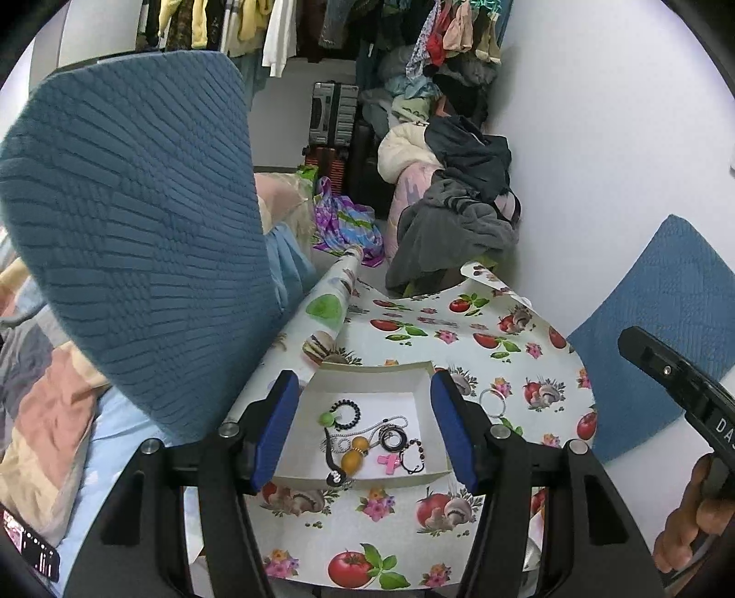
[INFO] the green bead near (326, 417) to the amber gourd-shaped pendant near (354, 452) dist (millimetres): 79
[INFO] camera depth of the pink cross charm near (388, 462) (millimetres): 396
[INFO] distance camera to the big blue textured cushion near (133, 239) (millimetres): 174
